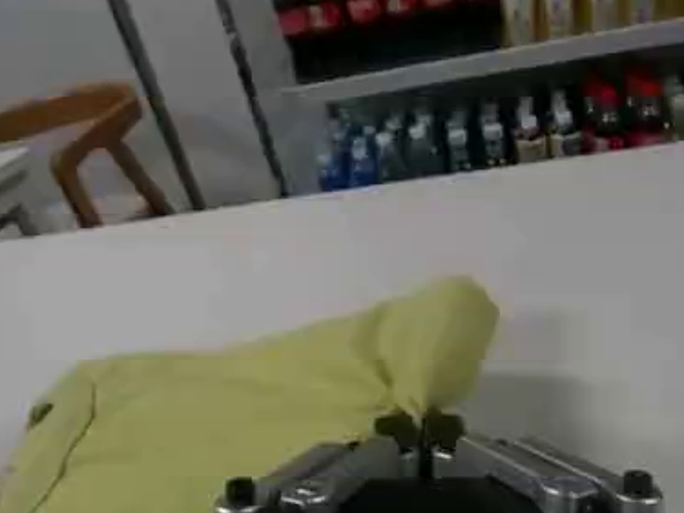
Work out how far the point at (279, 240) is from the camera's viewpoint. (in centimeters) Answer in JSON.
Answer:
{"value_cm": 49.7}
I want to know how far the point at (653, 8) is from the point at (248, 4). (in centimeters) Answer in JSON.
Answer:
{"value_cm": 113.5}
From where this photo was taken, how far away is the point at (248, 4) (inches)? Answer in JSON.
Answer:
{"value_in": 70.7}
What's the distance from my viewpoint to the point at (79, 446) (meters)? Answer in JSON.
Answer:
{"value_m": 0.329}
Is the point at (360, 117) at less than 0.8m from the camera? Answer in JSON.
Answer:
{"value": false}
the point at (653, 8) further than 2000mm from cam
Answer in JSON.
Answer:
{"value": false}
